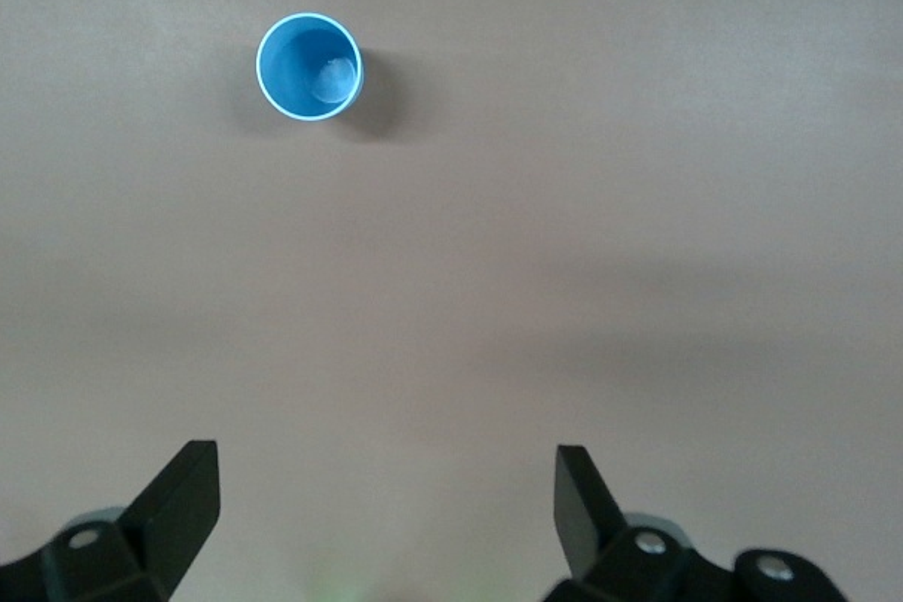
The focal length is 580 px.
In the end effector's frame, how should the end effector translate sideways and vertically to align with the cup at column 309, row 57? left 9 centimetres, then up 19 centimetres
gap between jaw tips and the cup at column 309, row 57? roughly 43 centimetres
